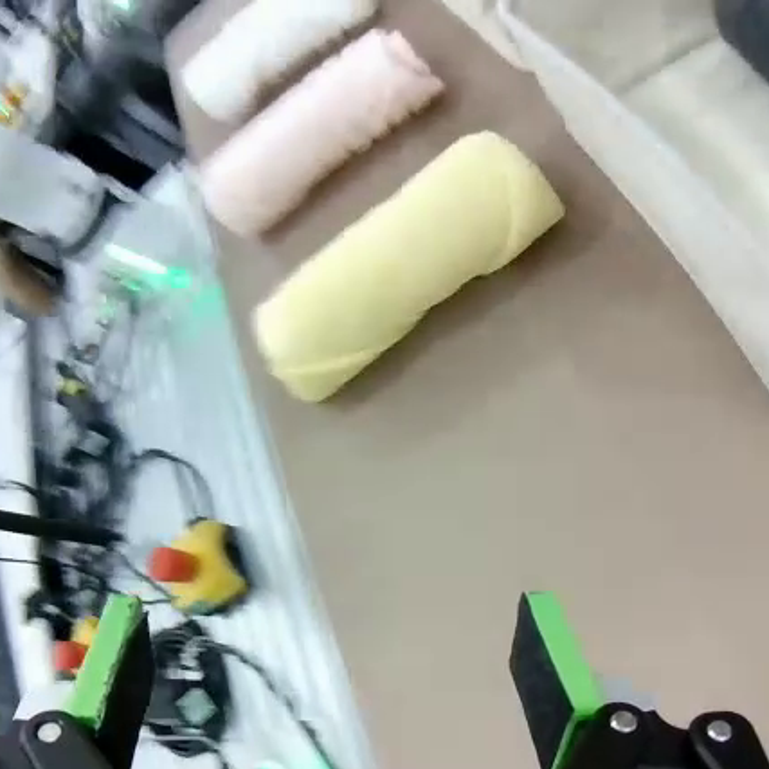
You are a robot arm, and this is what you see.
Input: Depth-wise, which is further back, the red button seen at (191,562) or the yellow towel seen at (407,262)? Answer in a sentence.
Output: For the red button seen at (191,562) versus the yellow towel seen at (407,262), the deeper object is the red button.
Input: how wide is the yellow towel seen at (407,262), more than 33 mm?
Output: Yes.
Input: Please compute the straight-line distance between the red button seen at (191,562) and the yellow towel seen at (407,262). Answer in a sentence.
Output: The yellow towel seen at (407,262) lies at a distance from the red button seen at (191,562) of about 40.6 cm.
